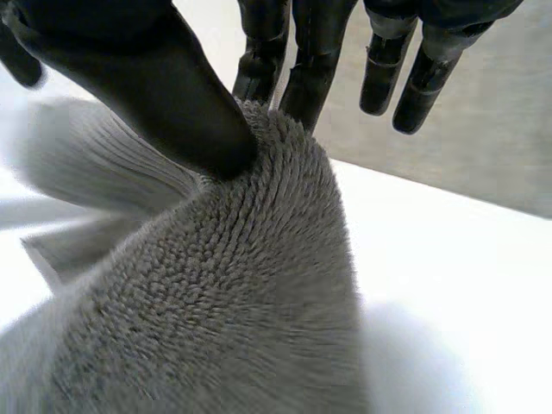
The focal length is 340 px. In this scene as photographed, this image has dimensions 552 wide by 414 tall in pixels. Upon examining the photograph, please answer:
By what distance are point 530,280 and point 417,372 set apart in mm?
206

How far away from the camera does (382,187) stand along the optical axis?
23.91 inches

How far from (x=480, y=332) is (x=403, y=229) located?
181mm

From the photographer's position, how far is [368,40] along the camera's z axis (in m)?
0.675

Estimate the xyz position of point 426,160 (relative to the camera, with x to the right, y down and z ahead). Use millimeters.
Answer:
(287, -81, 632)

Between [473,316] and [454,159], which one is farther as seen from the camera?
[454,159]

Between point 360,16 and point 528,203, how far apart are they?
0.462 meters

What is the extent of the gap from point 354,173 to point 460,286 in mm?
363

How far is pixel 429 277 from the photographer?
35.4 centimetres

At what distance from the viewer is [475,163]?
571 millimetres

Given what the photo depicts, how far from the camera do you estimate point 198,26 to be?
709 millimetres

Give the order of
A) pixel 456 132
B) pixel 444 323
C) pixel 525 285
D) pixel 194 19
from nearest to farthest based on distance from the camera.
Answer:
pixel 444 323 → pixel 525 285 → pixel 456 132 → pixel 194 19

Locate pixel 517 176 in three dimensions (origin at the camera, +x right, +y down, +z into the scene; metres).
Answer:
(0.385, -0.044, 0.530)

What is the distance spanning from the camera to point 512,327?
29.4cm

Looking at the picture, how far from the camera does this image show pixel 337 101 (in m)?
0.757

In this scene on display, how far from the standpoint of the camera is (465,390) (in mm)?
238

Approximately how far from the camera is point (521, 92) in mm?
508

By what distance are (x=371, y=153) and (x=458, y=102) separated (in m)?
0.191

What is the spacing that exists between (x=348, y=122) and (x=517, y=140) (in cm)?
32.0

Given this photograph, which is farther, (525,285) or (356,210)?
(356,210)

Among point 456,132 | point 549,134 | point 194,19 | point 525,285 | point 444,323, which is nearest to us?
point 444,323

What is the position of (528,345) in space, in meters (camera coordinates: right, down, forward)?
(0.209, 0.116, 0.276)

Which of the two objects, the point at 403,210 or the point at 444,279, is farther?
the point at 403,210
